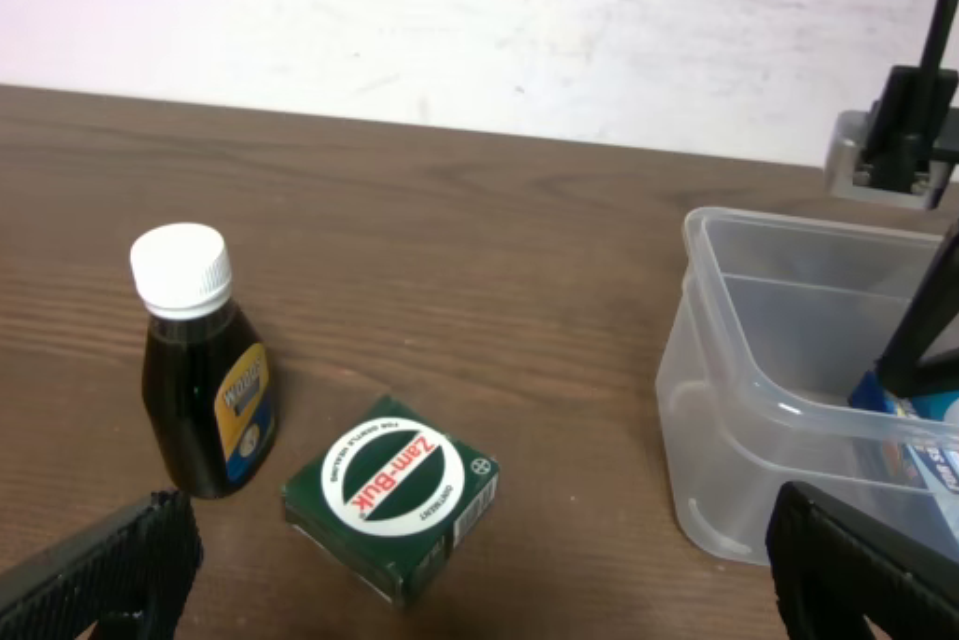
Prompt: Does the bottle located at (206, 372) come after or before the image centre in a right-to-left scan?
Response: after

Prompt: Pushed sideways the short way to the frame's border, which border does the white cap located at (176, 254) hit, right or left?
Response: left

Prompt: With y measured upward from the image's bottom edge, is the y of the white cap located at (176, 254) greater than the y of the bottle located at (206, 372)?
Response: yes

Prompt: After a quarter turn to the left, which edge would the white cap located at (176, 254) be closer to, the bottom or top?
Response: bottom

